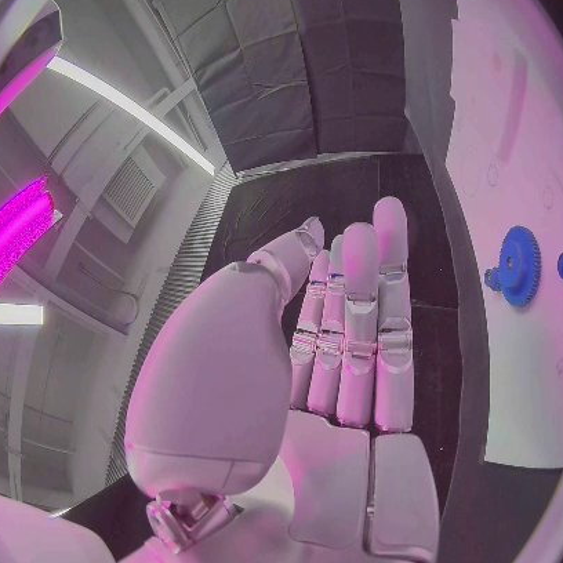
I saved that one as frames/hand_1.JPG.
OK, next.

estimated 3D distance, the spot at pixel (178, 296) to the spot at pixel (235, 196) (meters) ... 0.70
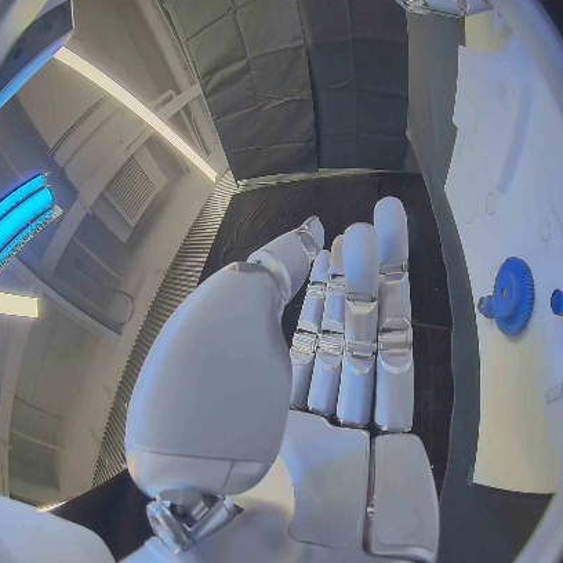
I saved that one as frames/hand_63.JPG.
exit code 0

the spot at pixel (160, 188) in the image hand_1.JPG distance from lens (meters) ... 1.60
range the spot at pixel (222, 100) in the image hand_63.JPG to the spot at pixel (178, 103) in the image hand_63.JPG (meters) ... 1.08
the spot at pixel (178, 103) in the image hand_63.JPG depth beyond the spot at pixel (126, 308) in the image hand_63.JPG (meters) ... 0.36
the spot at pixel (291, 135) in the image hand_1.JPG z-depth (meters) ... 1.08
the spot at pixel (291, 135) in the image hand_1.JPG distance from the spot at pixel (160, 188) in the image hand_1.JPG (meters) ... 1.39
